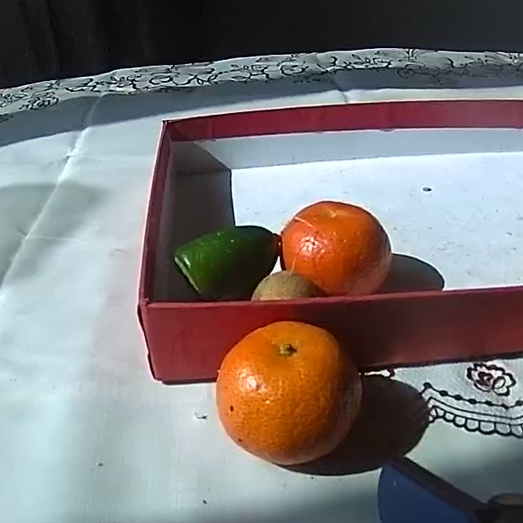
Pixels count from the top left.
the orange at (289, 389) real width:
4 centimetres
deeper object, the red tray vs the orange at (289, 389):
the red tray
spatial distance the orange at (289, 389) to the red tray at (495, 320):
9 centimetres
